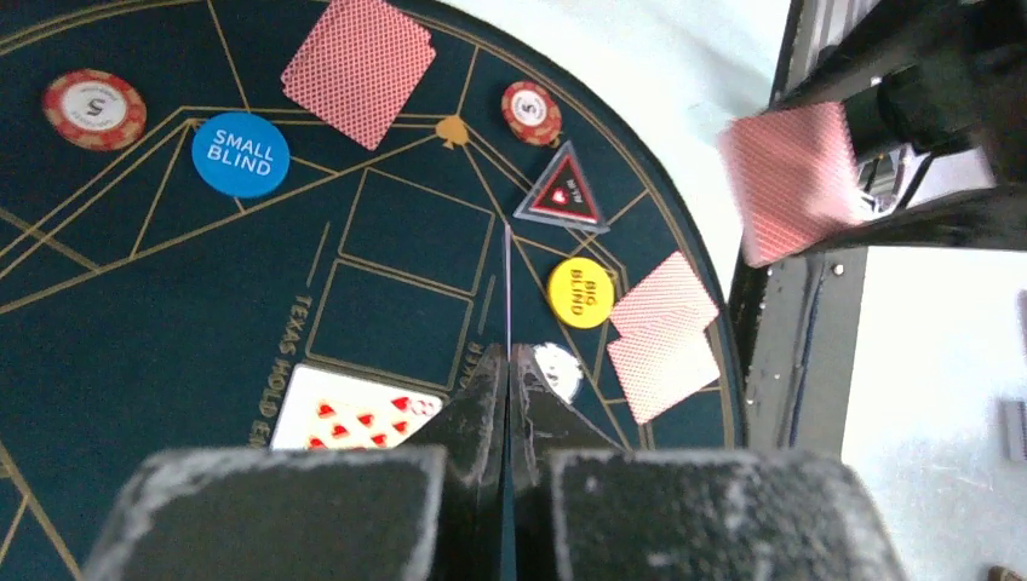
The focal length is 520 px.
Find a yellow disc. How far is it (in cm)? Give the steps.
Pixel: (579, 279)
Endpoints: (580, 257), (580, 328)
Apparent size = 328 - 257 = 71 px
Actual size ≈ 5.1 cm
Distance from the camera = focal length · actual size / apparent size = 520 · 5.1 / 71 = 37.4 cm
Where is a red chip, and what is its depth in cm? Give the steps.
Pixel: (95, 108)
Endpoints: (77, 145), (112, 75)
Apparent size = √((112 - 77)² + (145 - 75)²) = 78 px
Actual size ≈ 4.2 cm
Distance from the camera = focal length · actual size / apparent size = 520 · 4.2 / 78 = 28.0 cm
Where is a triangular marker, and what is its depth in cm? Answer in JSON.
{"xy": [557, 205], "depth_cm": 37.0}
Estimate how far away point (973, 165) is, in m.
0.611
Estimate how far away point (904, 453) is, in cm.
49.0
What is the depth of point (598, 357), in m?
0.375
